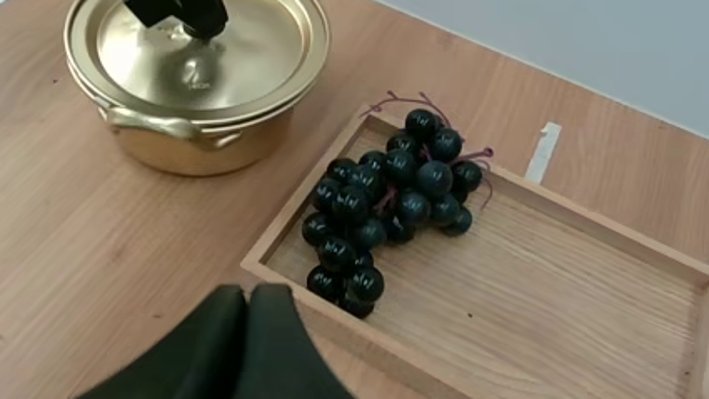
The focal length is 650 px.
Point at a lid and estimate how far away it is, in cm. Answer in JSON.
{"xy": [155, 72], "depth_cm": 39.3}
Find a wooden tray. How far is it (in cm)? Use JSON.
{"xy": [559, 328], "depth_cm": 38.1}
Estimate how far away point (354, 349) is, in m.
0.361
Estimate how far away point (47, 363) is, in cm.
34.3
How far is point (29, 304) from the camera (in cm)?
36.3
